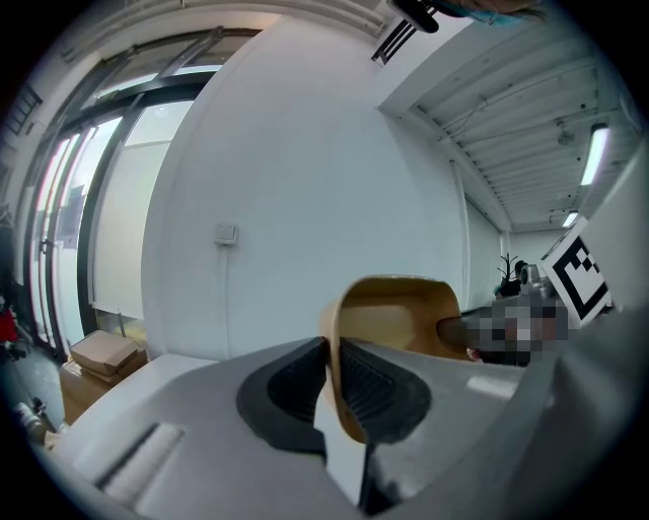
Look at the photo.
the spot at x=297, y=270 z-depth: 62.1cm
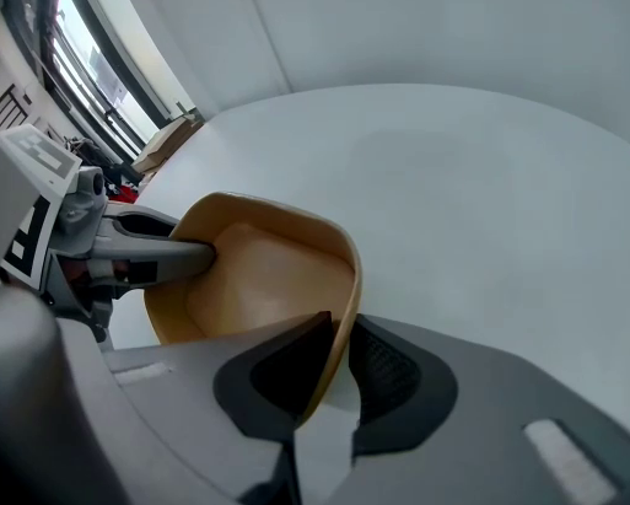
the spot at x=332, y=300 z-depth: 13.4cm
